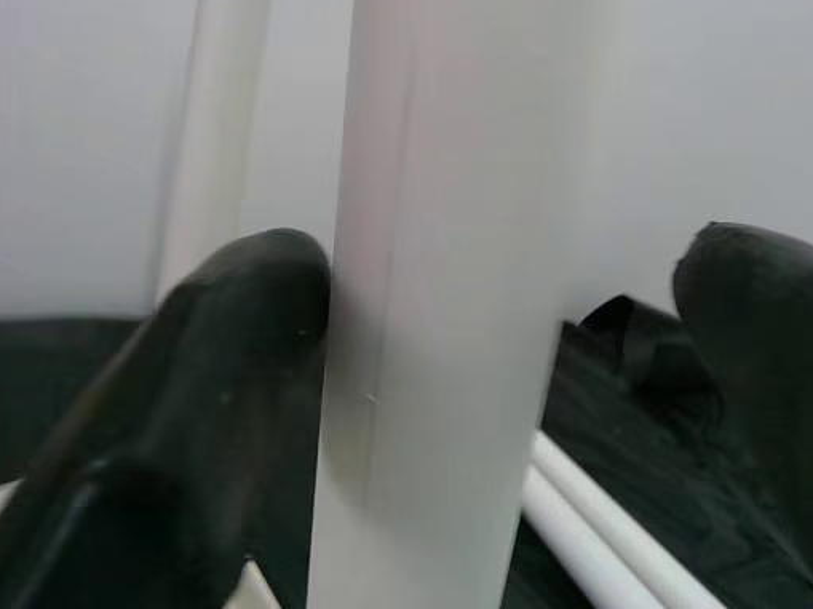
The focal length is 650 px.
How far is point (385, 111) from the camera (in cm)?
8.3
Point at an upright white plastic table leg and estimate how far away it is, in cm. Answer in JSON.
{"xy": [462, 224], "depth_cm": 8.2}
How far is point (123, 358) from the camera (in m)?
0.06
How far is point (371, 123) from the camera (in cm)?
8.4
